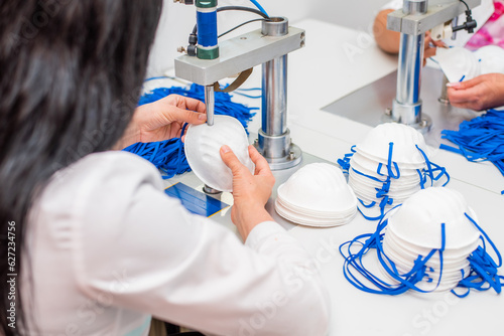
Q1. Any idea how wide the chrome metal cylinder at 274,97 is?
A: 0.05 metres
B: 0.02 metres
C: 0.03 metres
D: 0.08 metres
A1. A: 0.05 metres

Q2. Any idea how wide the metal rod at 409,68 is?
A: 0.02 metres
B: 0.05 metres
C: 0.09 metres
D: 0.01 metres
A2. B: 0.05 metres

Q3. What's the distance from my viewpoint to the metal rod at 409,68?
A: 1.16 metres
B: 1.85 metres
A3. B: 1.85 metres

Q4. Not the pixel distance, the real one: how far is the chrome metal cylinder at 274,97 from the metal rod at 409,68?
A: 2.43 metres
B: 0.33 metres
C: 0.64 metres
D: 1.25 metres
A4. B: 0.33 metres

